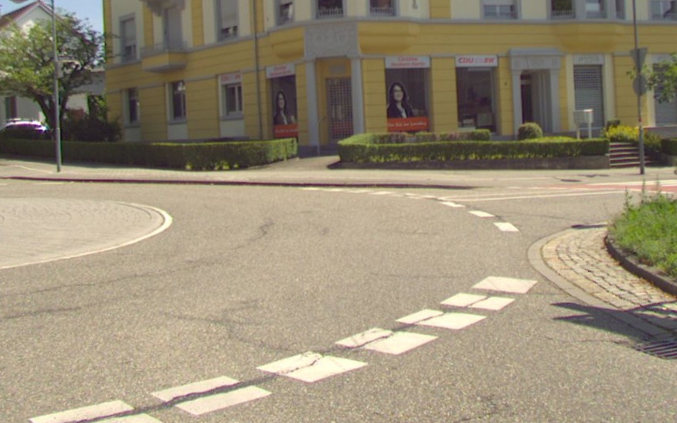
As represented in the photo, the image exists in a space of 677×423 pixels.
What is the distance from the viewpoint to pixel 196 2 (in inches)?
1384

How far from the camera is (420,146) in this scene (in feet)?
81.3

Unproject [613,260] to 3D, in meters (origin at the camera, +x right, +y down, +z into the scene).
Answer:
(2.75, 0.46, 8.44)

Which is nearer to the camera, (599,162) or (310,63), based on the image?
(599,162)

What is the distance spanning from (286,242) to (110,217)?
3937mm

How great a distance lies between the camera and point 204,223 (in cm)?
1243

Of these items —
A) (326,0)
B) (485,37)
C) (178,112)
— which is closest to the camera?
(485,37)

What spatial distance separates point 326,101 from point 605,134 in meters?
10.4

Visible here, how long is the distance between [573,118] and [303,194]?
1884 centimetres

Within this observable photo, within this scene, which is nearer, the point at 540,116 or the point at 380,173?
the point at 380,173

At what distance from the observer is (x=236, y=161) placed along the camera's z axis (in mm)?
24633

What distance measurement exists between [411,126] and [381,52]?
116 inches

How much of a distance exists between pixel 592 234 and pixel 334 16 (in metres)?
20.1

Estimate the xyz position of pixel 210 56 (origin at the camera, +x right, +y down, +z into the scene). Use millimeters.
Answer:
(-5463, -6414, 34636)

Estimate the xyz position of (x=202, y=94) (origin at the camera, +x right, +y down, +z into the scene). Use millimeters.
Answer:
(-5924, -4922, 35452)

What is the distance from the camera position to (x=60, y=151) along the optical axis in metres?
33.1

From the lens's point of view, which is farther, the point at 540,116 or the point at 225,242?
the point at 540,116

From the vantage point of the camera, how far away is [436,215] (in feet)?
42.7

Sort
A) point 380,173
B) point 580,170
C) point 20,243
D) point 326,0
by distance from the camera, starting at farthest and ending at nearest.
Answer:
point 326,0, point 580,170, point 380,173, point 20,243

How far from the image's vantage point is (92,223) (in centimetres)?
1247

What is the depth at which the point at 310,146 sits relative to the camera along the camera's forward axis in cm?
2925

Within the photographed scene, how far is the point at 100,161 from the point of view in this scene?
30403 millimetres

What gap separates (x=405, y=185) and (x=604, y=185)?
4607 mm
